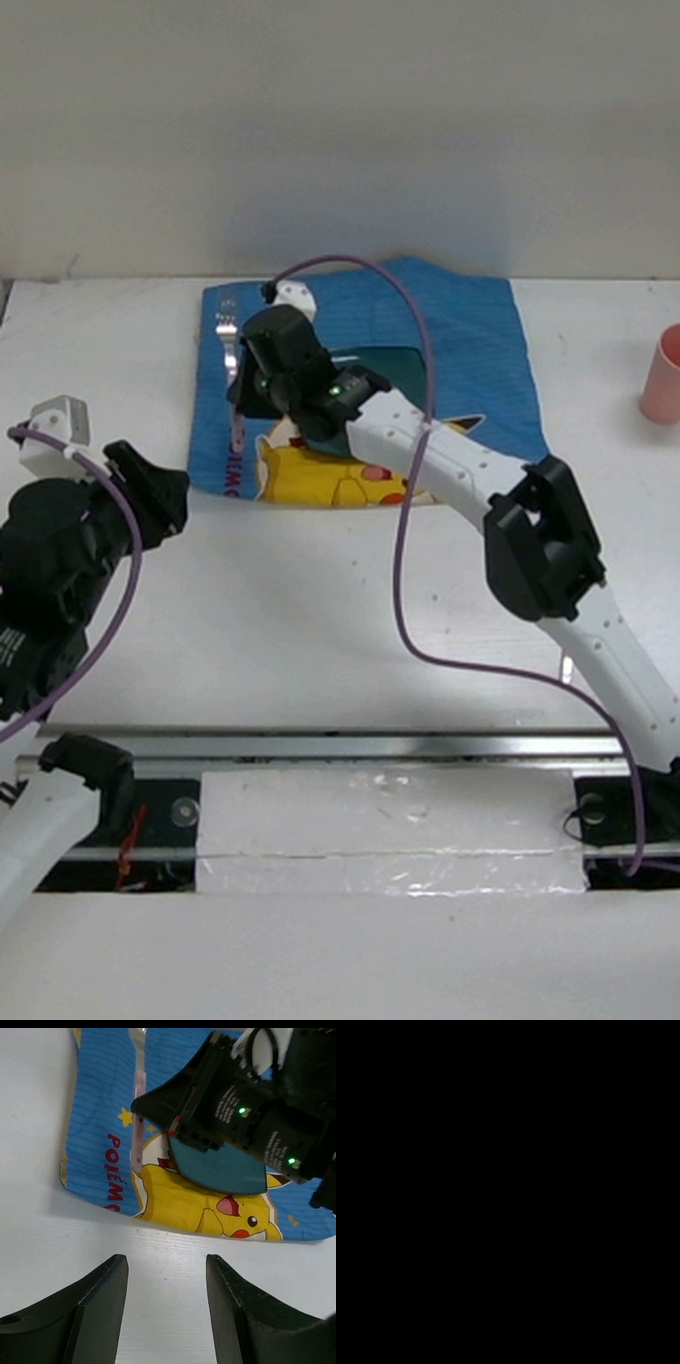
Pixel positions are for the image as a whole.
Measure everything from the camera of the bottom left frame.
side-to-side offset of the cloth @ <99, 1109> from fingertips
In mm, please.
It's 97 mm to the left.
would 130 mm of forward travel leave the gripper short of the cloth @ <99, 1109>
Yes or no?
yes
